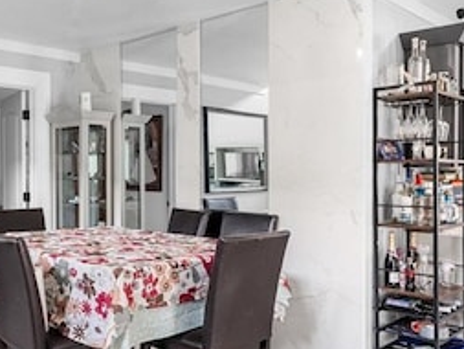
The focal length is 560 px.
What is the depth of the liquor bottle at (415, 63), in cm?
298.2
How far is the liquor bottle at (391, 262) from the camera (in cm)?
301.4
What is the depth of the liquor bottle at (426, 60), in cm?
298.2
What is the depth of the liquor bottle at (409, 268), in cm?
298.2
